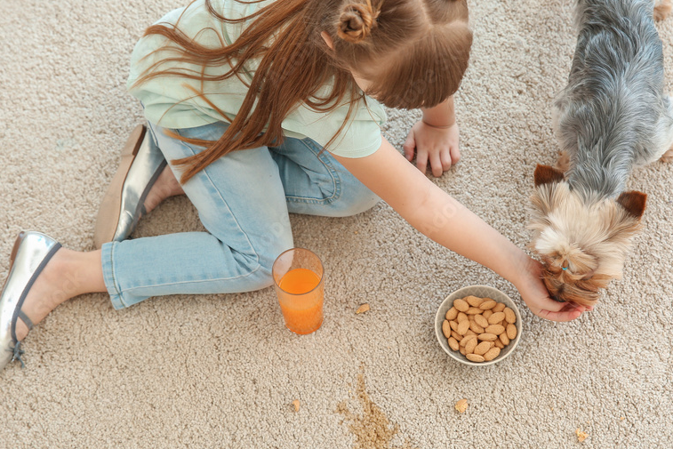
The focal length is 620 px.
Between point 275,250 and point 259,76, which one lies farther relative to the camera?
point 275,250

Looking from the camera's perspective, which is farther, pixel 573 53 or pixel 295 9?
pixel 573 53

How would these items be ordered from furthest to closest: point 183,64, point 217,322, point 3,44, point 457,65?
point 3,44
point 217,322
point 183,64
point 457,65

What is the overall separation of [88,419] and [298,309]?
1.56ft

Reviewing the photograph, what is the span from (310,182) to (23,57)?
2.70ft

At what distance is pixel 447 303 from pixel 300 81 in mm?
538

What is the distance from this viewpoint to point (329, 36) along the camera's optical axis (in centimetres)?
83

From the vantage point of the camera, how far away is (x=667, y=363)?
1215mm

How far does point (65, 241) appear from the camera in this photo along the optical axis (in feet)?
4.60

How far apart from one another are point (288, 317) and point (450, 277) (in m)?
0.35

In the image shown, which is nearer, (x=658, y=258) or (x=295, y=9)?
(x=295, y=9)

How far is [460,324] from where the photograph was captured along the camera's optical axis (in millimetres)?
1173

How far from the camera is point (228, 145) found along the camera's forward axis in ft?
3.70

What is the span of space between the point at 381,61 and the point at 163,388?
82 centimetres

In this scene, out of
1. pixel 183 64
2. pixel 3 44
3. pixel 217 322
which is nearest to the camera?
pixel 183 64

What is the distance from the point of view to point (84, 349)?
1309mm

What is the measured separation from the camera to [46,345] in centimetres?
132

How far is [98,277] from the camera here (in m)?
1.29

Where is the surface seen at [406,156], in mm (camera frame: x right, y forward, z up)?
(159, 1397, 153)

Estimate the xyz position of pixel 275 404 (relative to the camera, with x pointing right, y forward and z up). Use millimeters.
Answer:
(-120, 1244, -357)

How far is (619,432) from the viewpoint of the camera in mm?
1172

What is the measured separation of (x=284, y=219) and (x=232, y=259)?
13 centimetres

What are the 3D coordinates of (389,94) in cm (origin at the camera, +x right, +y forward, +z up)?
(7, 86, 18)
